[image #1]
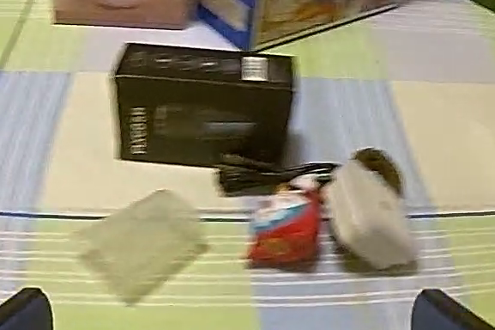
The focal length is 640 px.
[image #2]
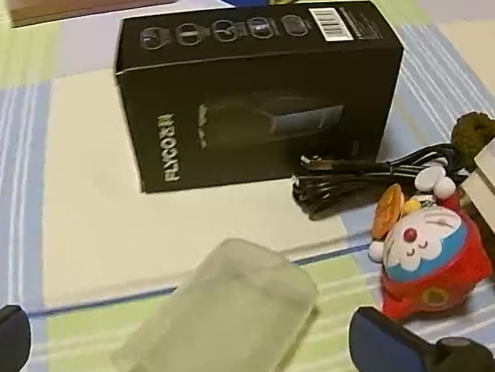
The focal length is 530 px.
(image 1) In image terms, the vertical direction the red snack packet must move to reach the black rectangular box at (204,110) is up.
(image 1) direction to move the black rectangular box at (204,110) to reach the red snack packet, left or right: right
